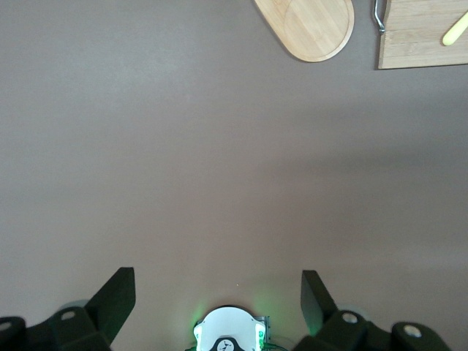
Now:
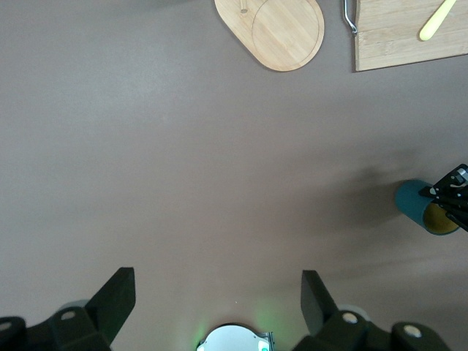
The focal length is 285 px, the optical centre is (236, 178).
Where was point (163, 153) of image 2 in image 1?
[182, 132]
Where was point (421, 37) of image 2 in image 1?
[444, 42]
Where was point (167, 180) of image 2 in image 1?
[183, 159]
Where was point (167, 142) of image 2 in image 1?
[188, 121]
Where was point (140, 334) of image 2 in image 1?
[139, 310]
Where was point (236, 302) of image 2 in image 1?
[237, 284]
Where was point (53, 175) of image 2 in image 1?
[68, 143]
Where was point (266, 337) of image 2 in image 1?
[263, 321]
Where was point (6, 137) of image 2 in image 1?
[24, 100]
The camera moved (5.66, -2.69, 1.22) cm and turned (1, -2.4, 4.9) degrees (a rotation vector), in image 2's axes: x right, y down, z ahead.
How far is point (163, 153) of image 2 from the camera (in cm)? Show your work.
Same point in image 1: (182, 132)
Lens distortion: small
Corrected for the turn = (182, 132) rotated by (-1, 2.4, -4.9) degrees = (191, 142)
Shift in x = 191 - 163 = 28 px
Pixels from centre = 191 - 236 = -45 px
Depth = (focal length × move right - pixels from centre × move ahead) / shift = (285 × 5.66 - (-45) × 1.22) / 28 = (1613.1 - (-54.9)) / 28 = 1668 / 28 = 59.6 cm
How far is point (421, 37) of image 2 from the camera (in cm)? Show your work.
Same point in image 1: (444, 42)
Lens distortion: small
Corrected for the turn = (444, 42) rotated by (-1, 2.4, -4.9) degrees = (448, 26)
Shift in x = 448 - 421 = 27 px
Pixels from centre = 448 - 236 = 212 px
Depth = (focal length × move right - pixels from centre × move ahead) / shift = (285 × 5.66 - 212 × 1.22) / 27 = (1613.1 - 258.64) / 27 = 1354.46 / 27 = 50.2 cm
